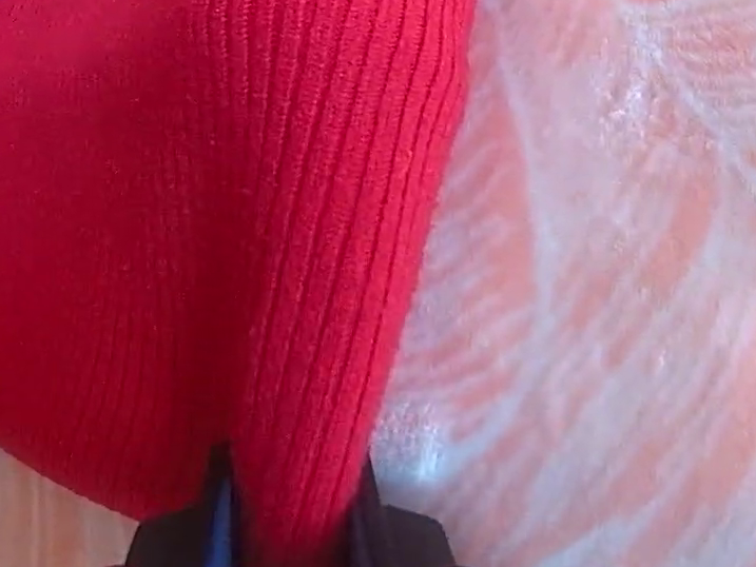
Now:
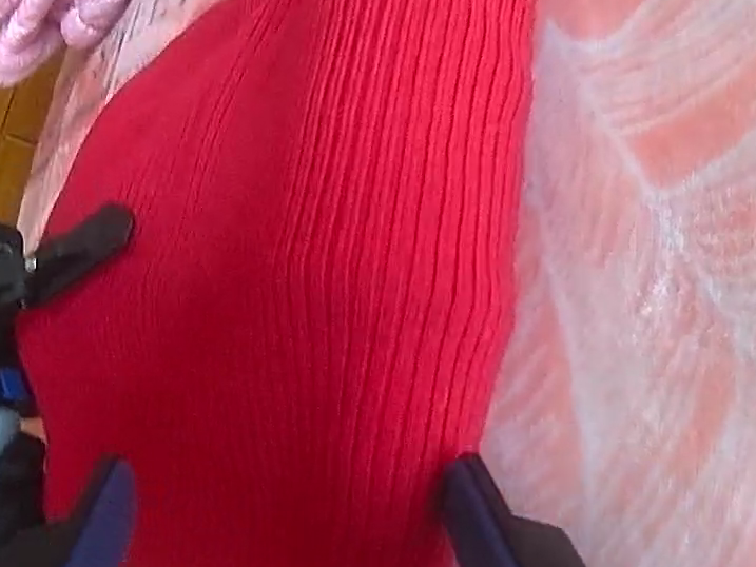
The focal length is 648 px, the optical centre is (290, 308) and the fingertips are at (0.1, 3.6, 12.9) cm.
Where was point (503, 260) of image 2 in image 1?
[464, 39]
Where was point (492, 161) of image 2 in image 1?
out of view
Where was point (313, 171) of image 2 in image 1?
out of view
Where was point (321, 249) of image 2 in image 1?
out of view
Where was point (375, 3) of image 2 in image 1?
out of view
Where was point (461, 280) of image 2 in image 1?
[428, 36]
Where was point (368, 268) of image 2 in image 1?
[324, 0]
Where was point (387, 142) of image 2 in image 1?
out of view
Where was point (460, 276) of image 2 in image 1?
[428, 31]
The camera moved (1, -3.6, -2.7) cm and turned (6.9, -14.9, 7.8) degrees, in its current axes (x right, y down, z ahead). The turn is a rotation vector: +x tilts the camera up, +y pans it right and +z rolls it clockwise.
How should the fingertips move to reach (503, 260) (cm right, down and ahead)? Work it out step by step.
Match in image 1: (464, 39)
Lens distortion: too large to triangulate
Estimated depth ≈ 13.9 cm
Right of the camera ≈ 4.8 cm
Down from the camera ≈ -1.1 cm
From the fingertips = (right, down, depth) - fingertips = (4.8, -1.1, 13.9) - (0.1, 3.6, 12.9) = (4.7, -4.7, 1.0) cm
Between the fingers? no
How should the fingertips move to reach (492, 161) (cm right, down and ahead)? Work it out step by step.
Match in image 1: out of view, so can't triangulate
Estimated depth ≈ 13.9 cm
Right of the camera ≈ 4.6 cm
Down from the camera ≈ -3.3 cm
From the fingertips = (right, down, depth) - fingertips = (4.6, -3.3, 13.9) - (0.1, 3.6, 12.9) = (4.5, -6.9, 1.0) cm
Between the fingers? no
